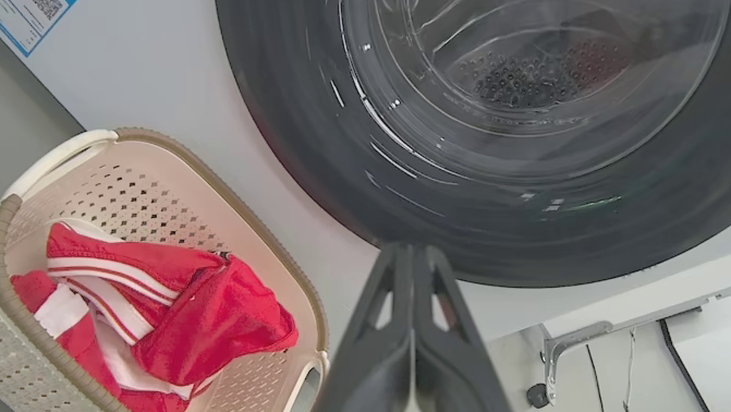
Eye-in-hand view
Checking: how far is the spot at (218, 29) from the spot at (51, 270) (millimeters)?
235 mm
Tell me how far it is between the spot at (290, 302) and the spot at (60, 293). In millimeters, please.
205 mm
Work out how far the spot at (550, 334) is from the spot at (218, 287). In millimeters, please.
1080 mm
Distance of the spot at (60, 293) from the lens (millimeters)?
408 mm
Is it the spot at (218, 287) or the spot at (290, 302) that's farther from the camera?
the spot at (290, 302)
